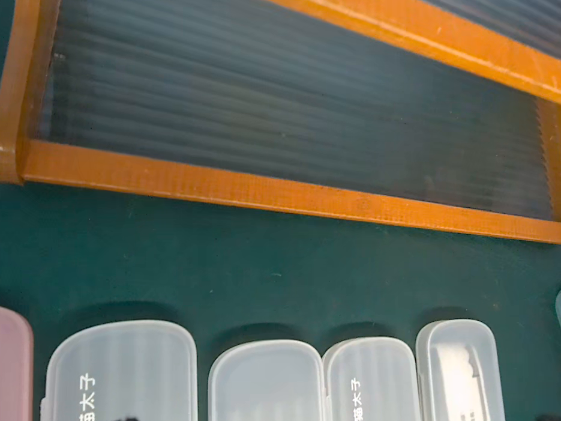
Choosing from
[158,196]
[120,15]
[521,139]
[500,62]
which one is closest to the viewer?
[500,62]

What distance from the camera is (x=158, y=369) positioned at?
0.791ft

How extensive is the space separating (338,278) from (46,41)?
0.750ft

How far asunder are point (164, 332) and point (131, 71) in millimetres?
152

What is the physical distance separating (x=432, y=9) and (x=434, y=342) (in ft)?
0.77

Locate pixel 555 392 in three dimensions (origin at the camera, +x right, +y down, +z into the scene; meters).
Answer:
(0.263, 0.163, 0.356)

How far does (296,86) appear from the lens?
30.8cm

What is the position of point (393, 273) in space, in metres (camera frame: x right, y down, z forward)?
(0.093, 0.048, 0.320)

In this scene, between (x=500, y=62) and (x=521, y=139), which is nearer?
(x=500, y=62)

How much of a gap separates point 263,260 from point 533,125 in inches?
12.92

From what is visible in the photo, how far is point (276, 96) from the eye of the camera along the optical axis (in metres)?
0.30

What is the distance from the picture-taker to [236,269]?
0.917ft

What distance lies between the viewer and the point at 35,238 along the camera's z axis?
0.25 meters

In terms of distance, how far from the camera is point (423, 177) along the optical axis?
33.2 centimetres

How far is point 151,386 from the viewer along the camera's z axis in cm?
23.7

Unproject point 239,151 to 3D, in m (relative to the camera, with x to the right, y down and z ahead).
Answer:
(-0.026, -0.038, 0.284)

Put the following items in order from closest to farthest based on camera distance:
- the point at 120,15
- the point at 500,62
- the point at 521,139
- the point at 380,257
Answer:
the point at 500,62, the point at 120,15, the point at 380,257, the point at 521,139

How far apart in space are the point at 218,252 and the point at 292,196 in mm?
60

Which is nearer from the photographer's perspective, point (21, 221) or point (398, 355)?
point (21, 221)

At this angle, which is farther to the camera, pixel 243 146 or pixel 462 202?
pixel 462 202

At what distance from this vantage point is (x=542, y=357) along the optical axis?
35.8 cm

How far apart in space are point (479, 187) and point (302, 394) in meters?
0.23

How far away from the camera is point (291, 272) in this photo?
0.957 ft
